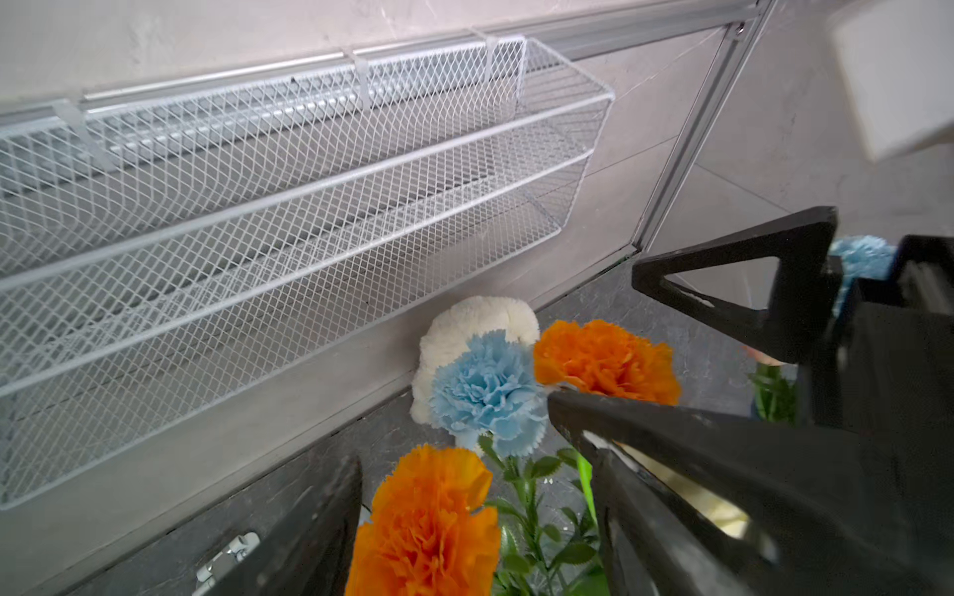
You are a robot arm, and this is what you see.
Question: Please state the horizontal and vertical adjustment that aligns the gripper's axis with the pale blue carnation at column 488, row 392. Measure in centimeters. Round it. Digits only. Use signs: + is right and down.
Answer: (1, 3)

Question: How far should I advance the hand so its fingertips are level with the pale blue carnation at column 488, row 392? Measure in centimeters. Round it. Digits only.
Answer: 6

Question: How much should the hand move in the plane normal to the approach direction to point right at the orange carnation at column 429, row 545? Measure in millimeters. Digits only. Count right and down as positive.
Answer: (-17, 44)

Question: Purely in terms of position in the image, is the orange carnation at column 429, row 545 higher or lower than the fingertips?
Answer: lower

